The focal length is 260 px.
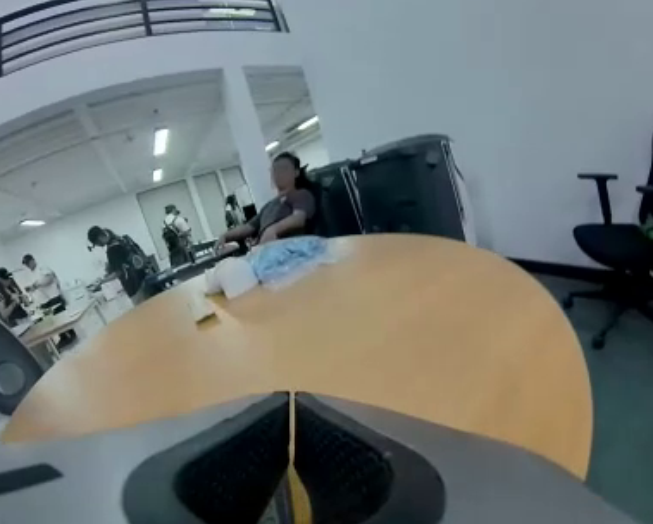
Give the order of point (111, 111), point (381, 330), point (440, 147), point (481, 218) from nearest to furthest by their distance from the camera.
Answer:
1. point (381, 330)
2. point (440, 147)
3. point (481, 218)
4. point (111, 111)

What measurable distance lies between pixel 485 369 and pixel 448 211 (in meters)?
1.397

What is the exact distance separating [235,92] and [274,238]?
180.6 centimetres

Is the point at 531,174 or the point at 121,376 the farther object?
the point at 531,174

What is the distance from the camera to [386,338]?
0.296 meters

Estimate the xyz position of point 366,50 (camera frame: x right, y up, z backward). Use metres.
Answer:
(0.368, 1.773, -1.847)

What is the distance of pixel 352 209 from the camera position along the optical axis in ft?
6.753

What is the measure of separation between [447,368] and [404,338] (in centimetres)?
6.5

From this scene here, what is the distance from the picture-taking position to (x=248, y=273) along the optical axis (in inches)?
22.32

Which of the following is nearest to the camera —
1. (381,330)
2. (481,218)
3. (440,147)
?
(381,330)

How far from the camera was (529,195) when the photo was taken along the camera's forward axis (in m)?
1.445

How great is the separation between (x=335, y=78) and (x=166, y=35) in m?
1.637

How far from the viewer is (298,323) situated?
14.80 inches

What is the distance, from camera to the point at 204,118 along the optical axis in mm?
3299

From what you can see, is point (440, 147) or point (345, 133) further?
point (345, 133)

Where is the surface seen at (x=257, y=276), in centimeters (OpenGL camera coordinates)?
(-15.6, -3.4, -57.6)

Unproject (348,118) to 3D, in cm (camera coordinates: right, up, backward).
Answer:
(23.1, 136.5, -229.9)

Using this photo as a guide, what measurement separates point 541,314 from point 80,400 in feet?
2.067

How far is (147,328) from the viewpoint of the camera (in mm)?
479

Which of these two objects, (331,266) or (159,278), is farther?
(159,278)

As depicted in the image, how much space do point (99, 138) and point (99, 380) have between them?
3.613m

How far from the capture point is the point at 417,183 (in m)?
1.353

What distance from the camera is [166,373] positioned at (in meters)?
0.311
